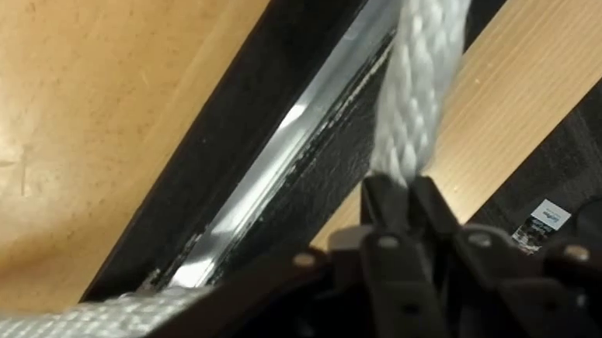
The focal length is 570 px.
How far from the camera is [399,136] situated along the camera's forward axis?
158 mm

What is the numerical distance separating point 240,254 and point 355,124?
0.075 meters

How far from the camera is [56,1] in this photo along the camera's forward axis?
0.254m

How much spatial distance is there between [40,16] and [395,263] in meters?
0.214

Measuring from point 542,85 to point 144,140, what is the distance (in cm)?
19.6

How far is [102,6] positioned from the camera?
0.255 meters

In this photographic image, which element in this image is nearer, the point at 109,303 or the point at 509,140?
the point at 109,303

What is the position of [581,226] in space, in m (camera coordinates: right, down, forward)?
(0.658, 0.136, 1.310)

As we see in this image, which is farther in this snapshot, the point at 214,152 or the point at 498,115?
the point at 498,115

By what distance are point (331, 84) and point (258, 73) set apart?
27mm

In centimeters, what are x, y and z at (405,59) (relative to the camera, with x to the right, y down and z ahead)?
(2.8, -2.9, 15.3)

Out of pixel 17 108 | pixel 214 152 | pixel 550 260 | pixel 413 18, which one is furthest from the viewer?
pixel 17 108

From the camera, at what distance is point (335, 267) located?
0.399ft

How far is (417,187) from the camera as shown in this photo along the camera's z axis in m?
0.155

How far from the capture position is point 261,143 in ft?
0.729

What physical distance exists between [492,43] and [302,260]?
0.191 m

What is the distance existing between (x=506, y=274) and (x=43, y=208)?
9.95 inches

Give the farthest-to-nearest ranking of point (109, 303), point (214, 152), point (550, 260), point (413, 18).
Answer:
point (109, 303), point (214, 152), point (413, 18), point (550, 260)

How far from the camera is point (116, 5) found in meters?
0.256

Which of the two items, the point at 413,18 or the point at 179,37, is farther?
the point at 179,37

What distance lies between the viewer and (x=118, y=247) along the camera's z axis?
0.805 feet

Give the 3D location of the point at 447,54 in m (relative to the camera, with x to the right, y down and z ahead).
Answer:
(0.038, -0.030, 0.150)

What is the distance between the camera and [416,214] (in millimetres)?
148
